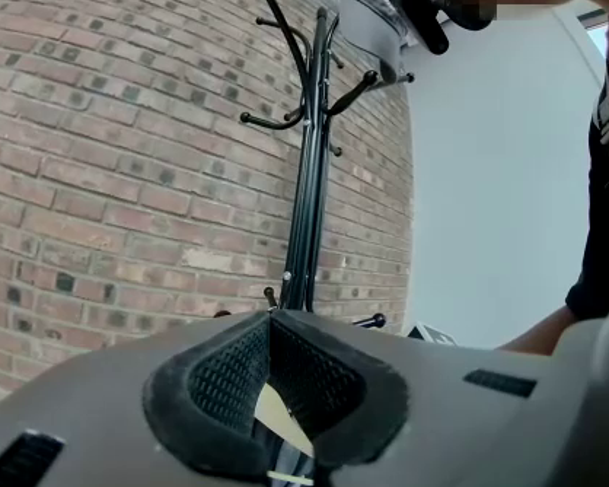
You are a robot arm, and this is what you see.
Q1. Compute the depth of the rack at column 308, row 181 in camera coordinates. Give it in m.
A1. 0.326

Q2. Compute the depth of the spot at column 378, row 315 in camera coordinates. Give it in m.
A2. 0.333

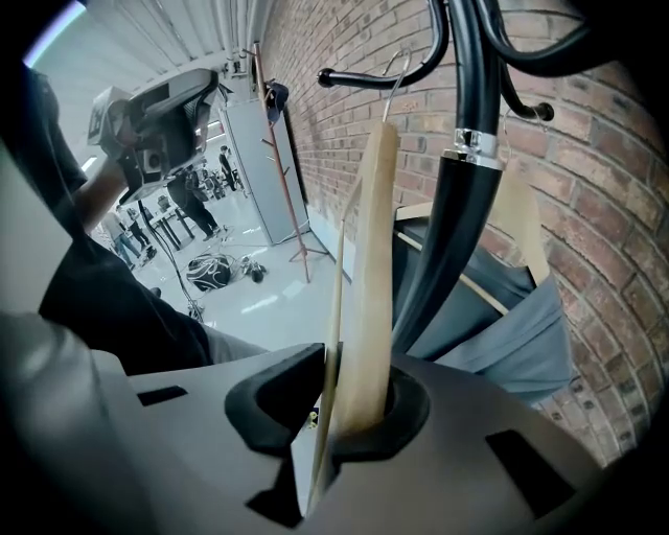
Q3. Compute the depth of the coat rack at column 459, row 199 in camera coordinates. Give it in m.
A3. 0.094

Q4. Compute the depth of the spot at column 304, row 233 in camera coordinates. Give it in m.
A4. 1.981

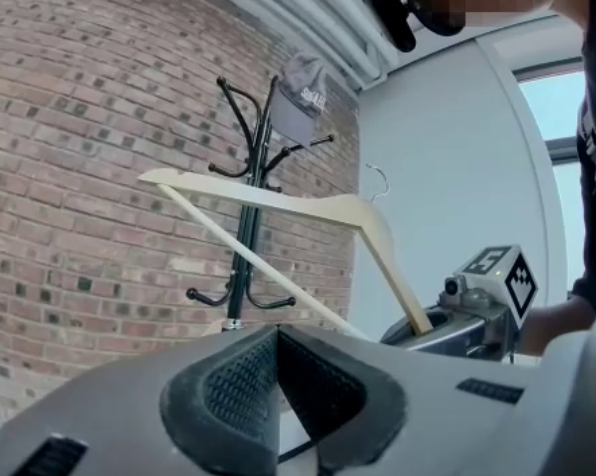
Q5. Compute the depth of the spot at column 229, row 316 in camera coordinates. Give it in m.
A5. 0.446

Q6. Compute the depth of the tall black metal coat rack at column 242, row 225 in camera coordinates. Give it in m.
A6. 0.473

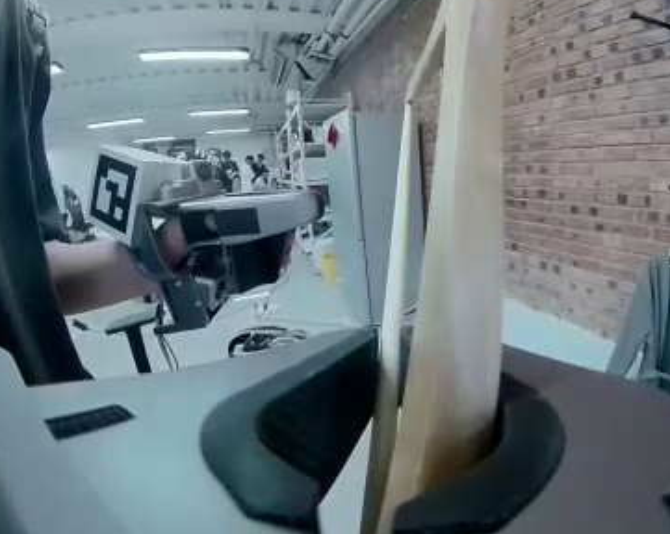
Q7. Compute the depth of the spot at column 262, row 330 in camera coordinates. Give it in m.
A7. 1.571

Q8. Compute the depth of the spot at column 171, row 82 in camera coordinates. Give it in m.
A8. 3.562

